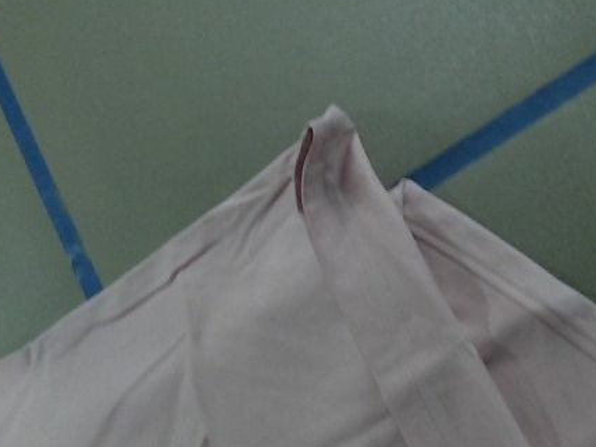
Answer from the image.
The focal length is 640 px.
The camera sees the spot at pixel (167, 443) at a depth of 10.5 inches.
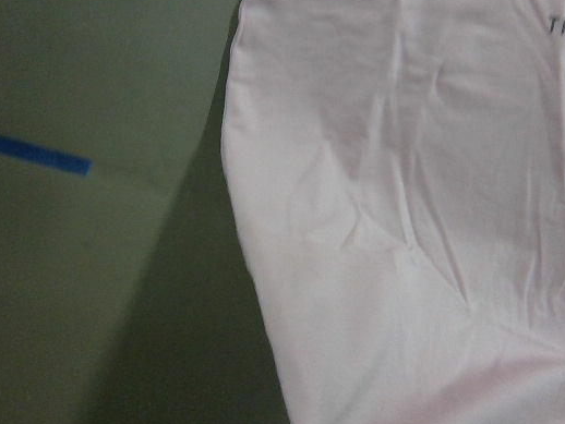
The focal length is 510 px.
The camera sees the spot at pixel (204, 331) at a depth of 12.7 inches.
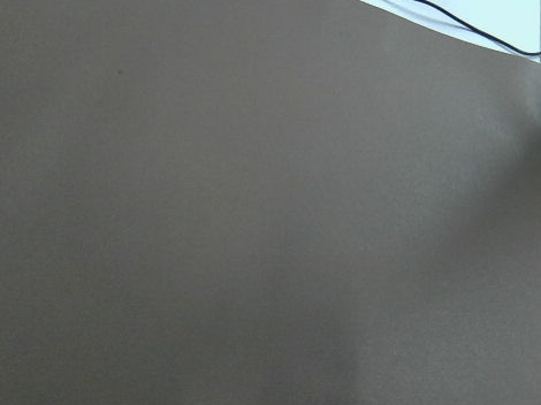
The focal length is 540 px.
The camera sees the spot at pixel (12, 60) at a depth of 9.8 inches.
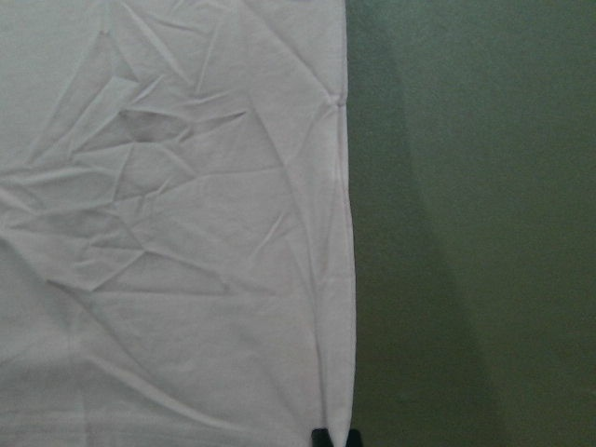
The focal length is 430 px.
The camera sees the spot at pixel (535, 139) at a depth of 7.2 inches.
